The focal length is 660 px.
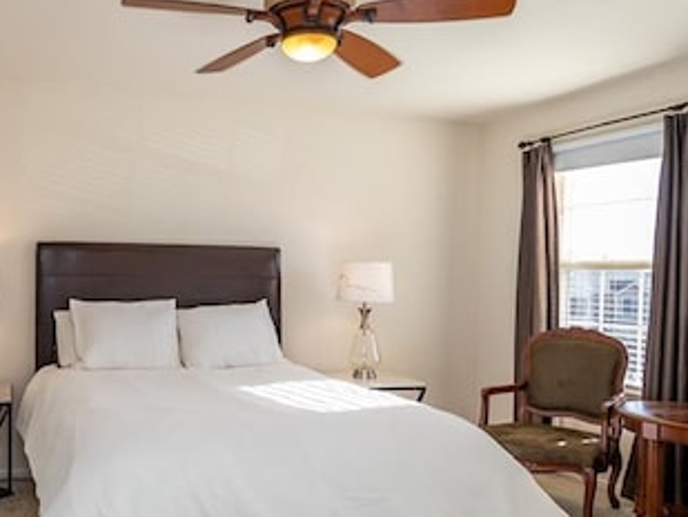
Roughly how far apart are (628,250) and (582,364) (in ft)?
2.68

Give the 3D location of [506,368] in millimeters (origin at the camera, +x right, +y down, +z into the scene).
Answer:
(1181, 857, 5368)

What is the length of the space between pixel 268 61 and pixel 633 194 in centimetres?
246

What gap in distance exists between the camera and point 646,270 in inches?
178

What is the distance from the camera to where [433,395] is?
219 inches

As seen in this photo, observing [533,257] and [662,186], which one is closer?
[662,186]

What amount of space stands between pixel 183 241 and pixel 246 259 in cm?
46

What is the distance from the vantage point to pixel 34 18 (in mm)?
3068

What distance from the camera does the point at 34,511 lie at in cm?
332

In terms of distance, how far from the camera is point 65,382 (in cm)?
317

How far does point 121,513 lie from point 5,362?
7.94ft

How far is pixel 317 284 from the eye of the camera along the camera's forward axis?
5.07m

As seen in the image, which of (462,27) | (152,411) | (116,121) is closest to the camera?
(152,411)

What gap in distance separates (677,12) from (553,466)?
7.56ft

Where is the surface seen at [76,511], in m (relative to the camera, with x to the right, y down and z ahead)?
(-0.84, 0.80, 1.90)

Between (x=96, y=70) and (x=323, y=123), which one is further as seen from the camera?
(x=323, y=123)

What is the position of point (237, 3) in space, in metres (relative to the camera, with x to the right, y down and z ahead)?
(-0.52, -1.18, 3.10)

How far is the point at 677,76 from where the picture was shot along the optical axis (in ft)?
14.2

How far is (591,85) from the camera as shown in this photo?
15.6ft

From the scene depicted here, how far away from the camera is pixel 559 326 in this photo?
4.99m

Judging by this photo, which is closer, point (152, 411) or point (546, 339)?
point (152, 411)

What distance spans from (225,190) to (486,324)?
2.38 meters

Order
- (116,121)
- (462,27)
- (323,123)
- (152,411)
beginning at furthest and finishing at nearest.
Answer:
(323,123)
(116,121)
(462,27)
(152,411)
